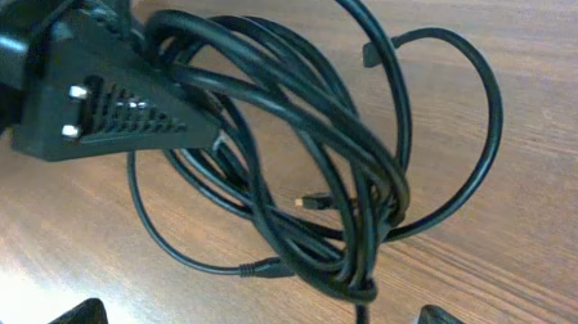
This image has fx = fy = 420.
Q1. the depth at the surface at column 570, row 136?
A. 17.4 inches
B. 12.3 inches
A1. A.

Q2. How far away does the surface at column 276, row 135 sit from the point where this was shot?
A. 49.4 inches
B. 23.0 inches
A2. B.

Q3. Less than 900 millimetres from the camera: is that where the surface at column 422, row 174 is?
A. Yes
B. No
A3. A.

